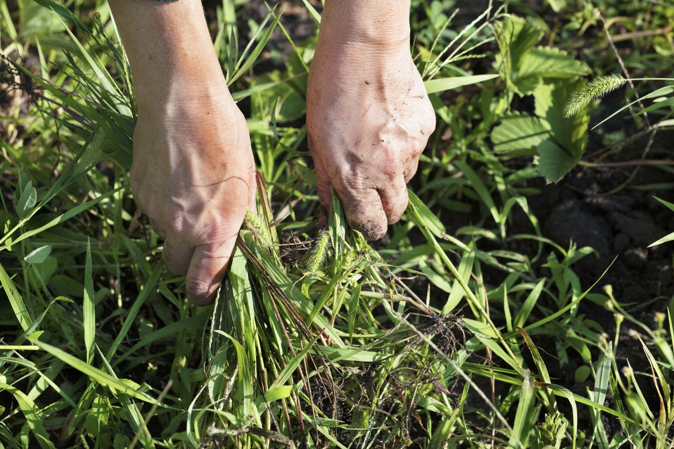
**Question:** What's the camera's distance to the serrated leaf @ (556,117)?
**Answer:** ~72.3 centimeters

